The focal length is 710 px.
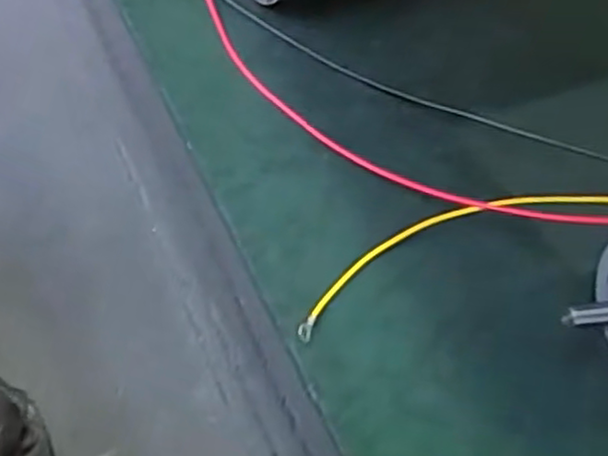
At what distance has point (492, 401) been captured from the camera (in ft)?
1.31

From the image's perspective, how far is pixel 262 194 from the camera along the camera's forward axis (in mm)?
433

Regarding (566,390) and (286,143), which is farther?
(286,143)

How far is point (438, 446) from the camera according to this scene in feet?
1.23

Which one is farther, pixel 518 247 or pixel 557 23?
pixel 557 23

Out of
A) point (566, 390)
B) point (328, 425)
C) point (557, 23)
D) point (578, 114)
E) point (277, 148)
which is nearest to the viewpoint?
point (328, 425)

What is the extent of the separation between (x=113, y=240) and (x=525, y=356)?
0.23 m

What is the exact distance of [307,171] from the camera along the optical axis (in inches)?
17.65

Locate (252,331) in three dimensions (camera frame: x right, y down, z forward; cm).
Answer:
(-2.9, 5.5, 38.3)

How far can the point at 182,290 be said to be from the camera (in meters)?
0.39

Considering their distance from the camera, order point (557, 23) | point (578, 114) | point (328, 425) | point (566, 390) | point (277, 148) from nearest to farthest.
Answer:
point (328, 425) → point (566, 390) → point (277, 148) → point (578, 114) → point (557, 23)

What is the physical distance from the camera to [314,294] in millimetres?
398

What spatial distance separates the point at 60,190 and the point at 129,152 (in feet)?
0.17

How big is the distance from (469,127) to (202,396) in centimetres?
25.0

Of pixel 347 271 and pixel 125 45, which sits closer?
pixel 347 271

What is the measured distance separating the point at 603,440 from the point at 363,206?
0.553 ft

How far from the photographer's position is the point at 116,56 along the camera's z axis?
18.85 inches

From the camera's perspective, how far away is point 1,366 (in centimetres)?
34.9

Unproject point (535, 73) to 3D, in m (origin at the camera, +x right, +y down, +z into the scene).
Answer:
(0.175, -0.121, 0.589)

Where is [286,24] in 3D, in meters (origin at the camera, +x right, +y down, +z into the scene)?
(-0.014, -0.150, 0.521)

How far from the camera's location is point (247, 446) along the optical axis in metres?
0.35

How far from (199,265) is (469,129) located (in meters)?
0.20

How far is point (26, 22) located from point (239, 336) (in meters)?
0.28
